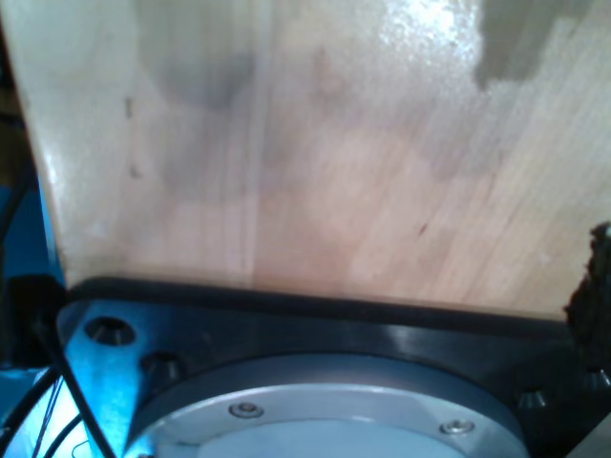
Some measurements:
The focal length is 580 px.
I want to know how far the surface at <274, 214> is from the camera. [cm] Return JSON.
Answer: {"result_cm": 12}
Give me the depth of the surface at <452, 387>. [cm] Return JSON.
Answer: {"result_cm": 14}
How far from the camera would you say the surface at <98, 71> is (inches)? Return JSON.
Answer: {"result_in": 4}
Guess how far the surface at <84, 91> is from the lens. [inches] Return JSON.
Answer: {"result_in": 4}
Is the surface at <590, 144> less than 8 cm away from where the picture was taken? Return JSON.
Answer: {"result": false}
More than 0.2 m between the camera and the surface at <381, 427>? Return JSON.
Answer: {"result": false}
